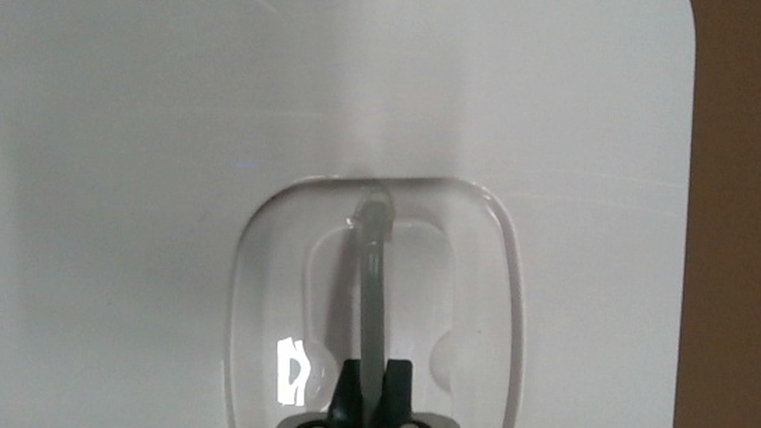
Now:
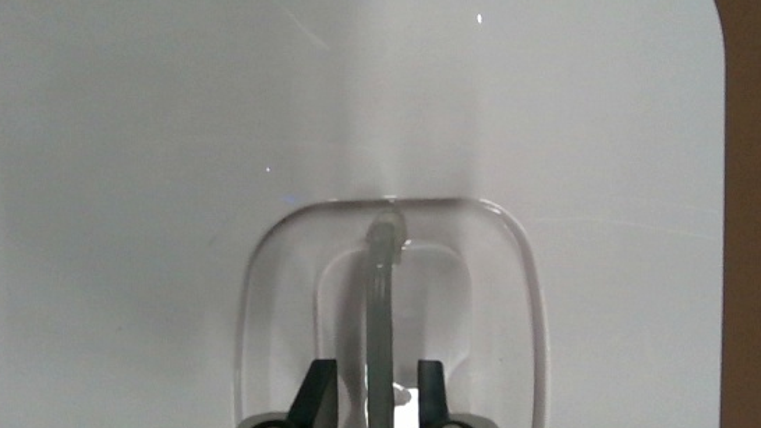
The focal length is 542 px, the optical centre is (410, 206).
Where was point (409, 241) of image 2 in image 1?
[397, 219]
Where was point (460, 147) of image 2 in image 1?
[448, 127]
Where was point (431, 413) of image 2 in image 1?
on the gripper
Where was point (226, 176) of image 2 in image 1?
[216, 152]
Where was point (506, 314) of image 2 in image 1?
[488, 289]
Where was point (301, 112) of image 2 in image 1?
[293, 90]
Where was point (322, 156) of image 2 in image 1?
[313, 134]
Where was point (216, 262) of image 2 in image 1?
[206, 239]
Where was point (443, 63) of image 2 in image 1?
[433, 45]
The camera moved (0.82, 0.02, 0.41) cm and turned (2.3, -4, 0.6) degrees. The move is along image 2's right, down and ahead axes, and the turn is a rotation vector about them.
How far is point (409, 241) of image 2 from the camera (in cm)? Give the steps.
In image 1: (397, 219)
Lens distortion: small
Corrected for the turn = (397, 219) rotated by (-2.3, 4, -0.6) degrees = (435, 241)
Shift in x = 435 - 409 = 26 px
Pixels from centre = 435 - 410 = 25 px
Depth = (focal length * move right - pixels from centre * move ahead) / shift = (542 * 0.82 - 25 * 0.41) / 26 = (444.44 - 10.25) / 26 = 434.19 / 26 = 16.7 cm
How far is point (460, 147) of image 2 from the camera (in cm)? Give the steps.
In image 1: (448, 127)
Lens distortion: small
Corrected for the turn = (448, 127) rotated by (-2.3, 4, -0.6) degrees = (485, 148)
Shift in x = 485 - 460 = 25 px
Pixels from centre = 485 - 410 = 75 px
Depth = (focal length * move right - pixels from centre * move ahead) / shift = (542 * 0.82 - 75 * 0.41) / 25 = (444.44 - 30.75) / 25 = 413.69 / 25 = 16.5 cm
